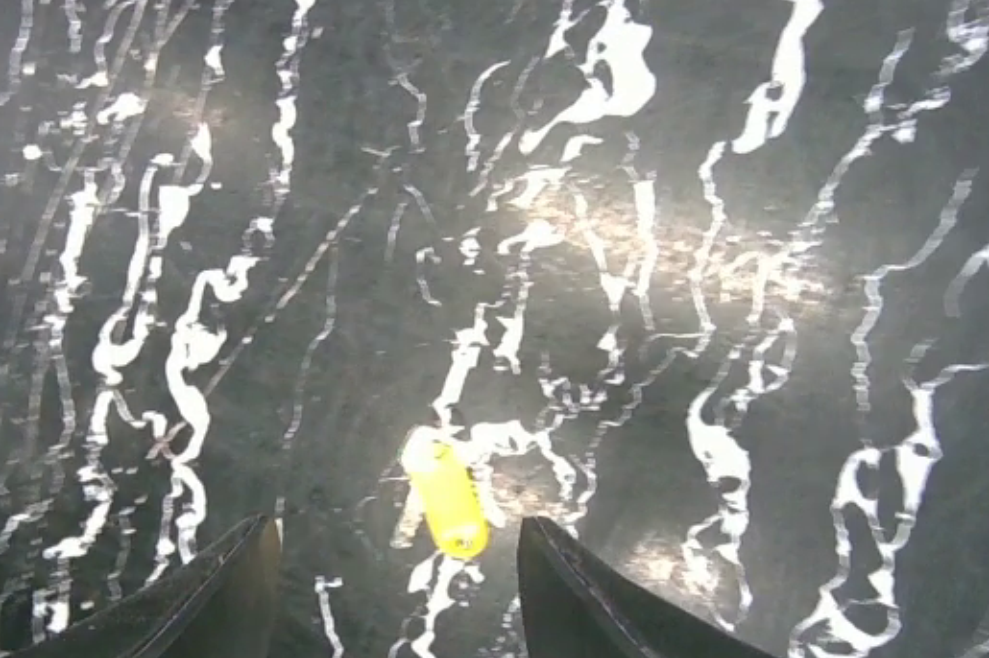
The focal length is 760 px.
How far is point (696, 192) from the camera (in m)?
0.263
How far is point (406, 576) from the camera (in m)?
0.320
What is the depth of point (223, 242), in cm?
32.3
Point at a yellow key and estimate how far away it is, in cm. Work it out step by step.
Pixel: (438, 478)
Endpoints: (418, 428), (472, 557)
Apparent span = √((472 − 418)² + (557 − 428)²) = 140 px
Actual span ≈ 5.7 cm
Depth = focal length × actual span ÷ apparent span = 760 × 5.7 ÷ 140 = 30.9 cm
